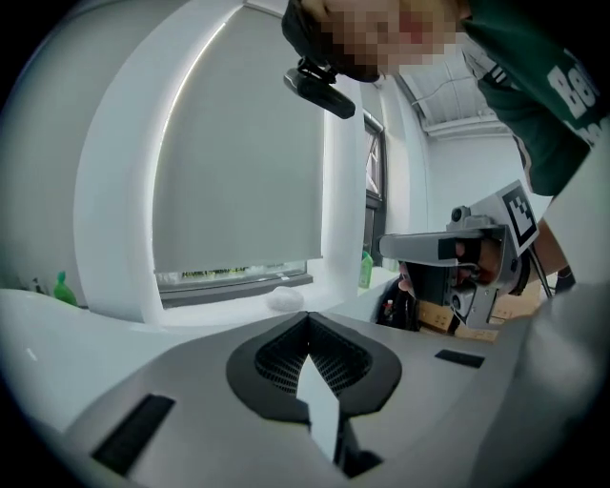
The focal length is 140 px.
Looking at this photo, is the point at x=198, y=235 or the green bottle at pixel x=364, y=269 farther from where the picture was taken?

The green bottle at pixel x=364, y=269.

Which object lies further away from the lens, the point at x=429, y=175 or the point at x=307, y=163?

The point at x=429, y=175.

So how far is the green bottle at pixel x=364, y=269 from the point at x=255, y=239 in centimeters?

~56.5cm.

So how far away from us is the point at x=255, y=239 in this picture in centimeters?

~52.7cm.

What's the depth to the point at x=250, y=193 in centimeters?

~49.3cm.

